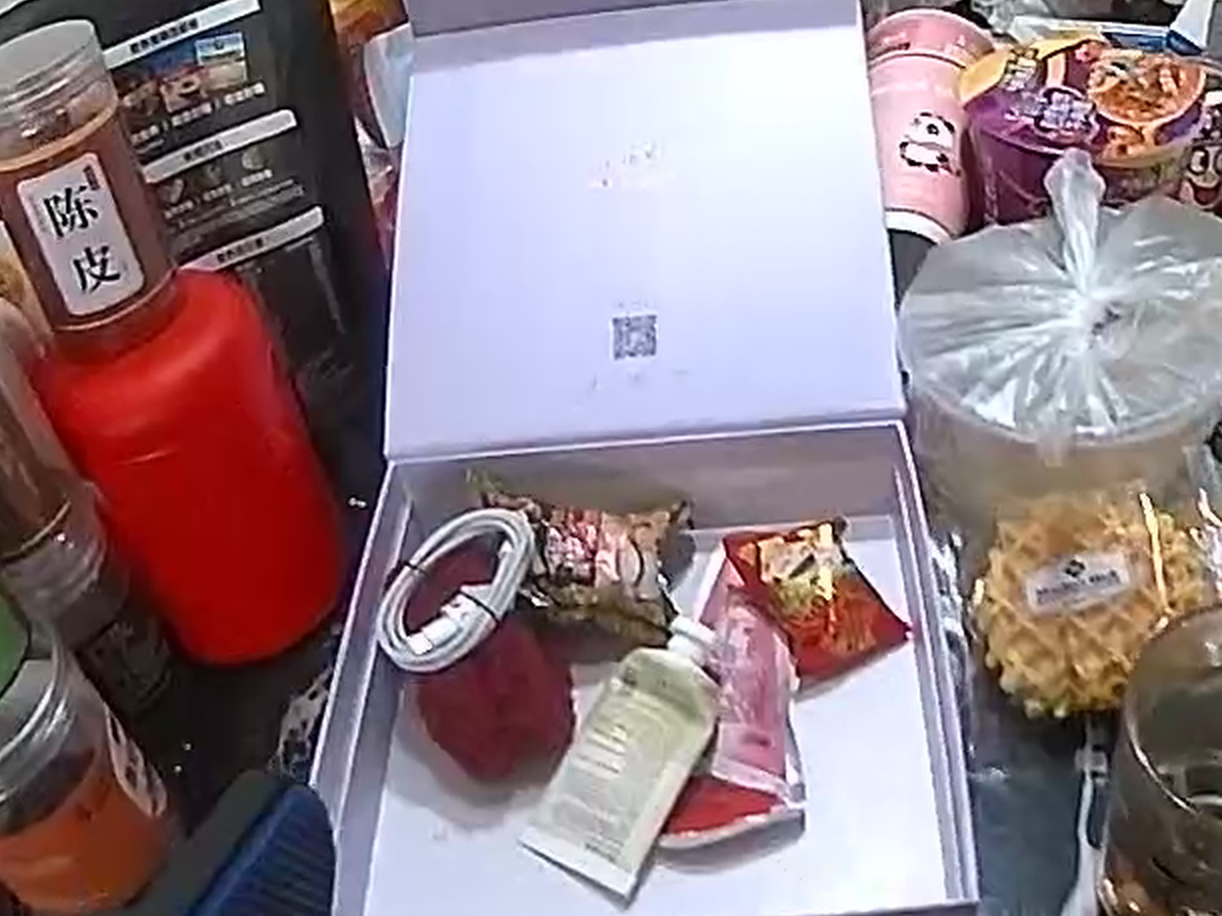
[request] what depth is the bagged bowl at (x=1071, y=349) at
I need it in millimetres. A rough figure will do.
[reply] Around 470 mm.
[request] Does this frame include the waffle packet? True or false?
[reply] True.
